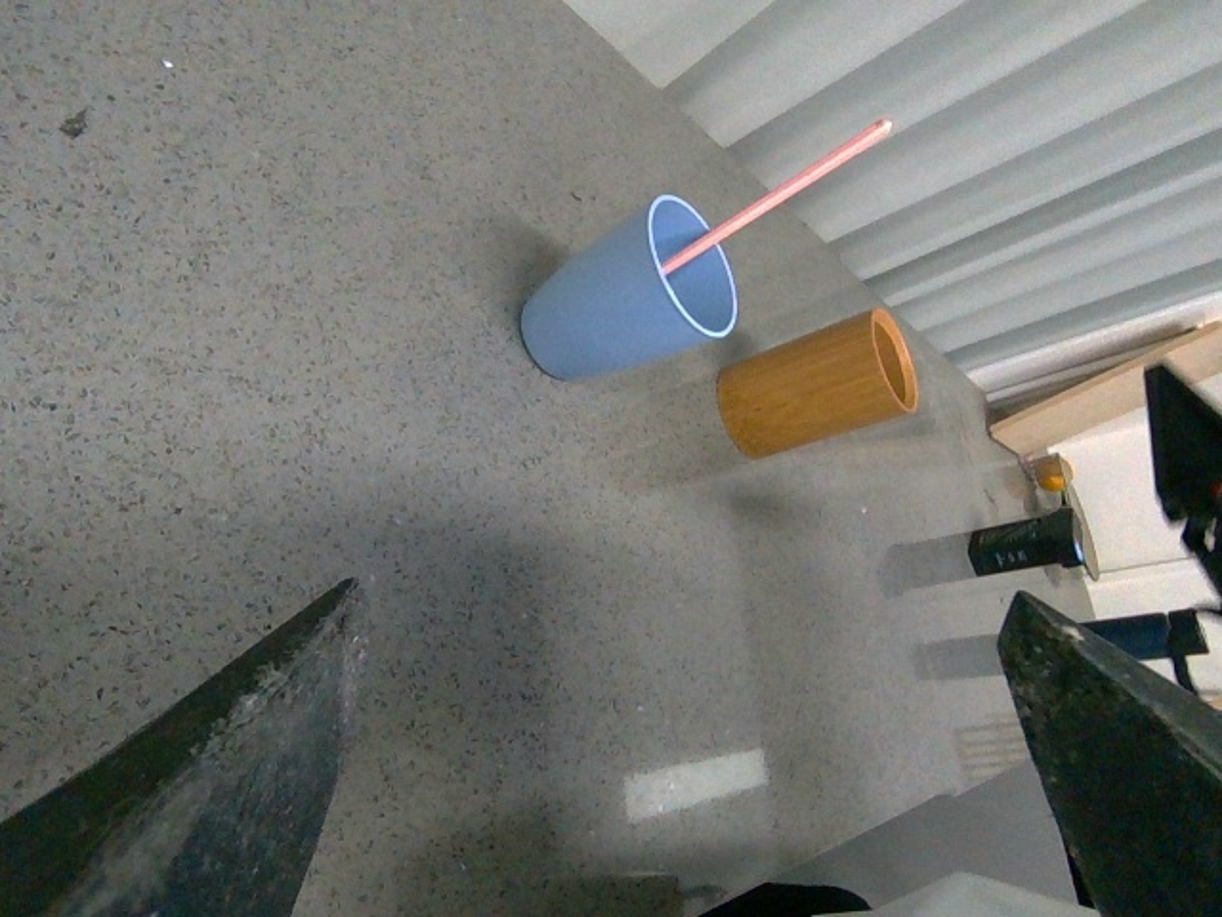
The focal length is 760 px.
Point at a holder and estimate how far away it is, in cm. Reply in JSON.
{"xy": [818, 383], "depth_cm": 54.1}
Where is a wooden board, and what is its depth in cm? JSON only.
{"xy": [1117, 383], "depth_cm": 121.0}
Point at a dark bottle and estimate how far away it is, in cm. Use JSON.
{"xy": [1028, 547], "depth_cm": 94.6}
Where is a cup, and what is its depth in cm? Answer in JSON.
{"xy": [631, 312], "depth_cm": 37.2}
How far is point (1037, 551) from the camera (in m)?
0.94
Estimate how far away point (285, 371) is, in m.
0.31
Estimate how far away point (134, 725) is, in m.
0.23
